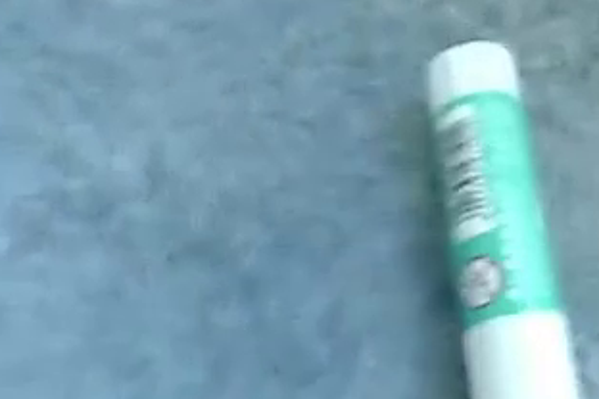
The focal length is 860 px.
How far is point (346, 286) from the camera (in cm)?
18.1
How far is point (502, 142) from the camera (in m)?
0.173
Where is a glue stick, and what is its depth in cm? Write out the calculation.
Location: (517, 330)
Opposite edges: (449, 250), (546, 235)
Span in pixels = sqrt((546 - 449)^2 + (250 - 235)^2) = 98 px
Actual span ≈ 1.9 cm
Depth = focal length * actual span / span in pixels = 860 * 1.9 / 98 = 16.7 cm
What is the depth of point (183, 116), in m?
0.193
